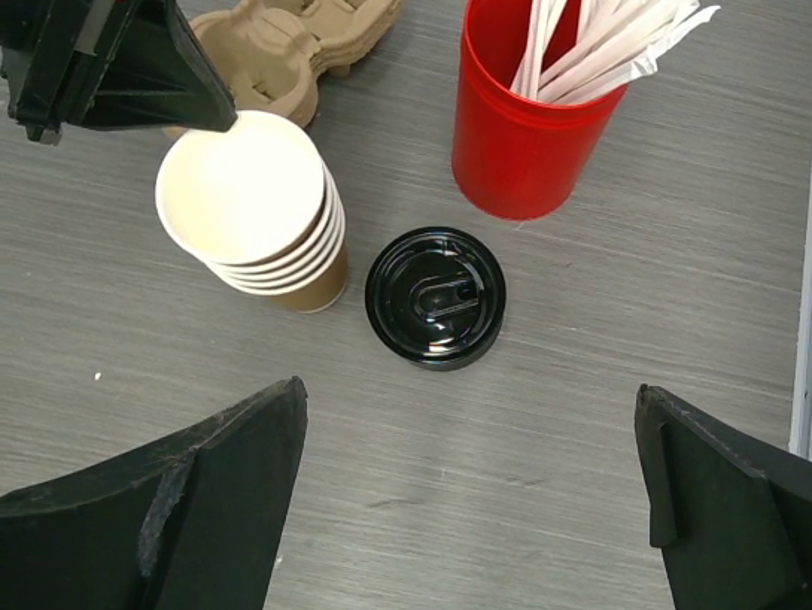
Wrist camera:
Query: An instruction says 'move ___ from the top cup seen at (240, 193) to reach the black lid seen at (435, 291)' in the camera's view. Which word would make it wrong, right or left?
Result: left
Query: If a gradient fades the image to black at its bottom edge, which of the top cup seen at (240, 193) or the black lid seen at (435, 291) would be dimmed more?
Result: the black lid
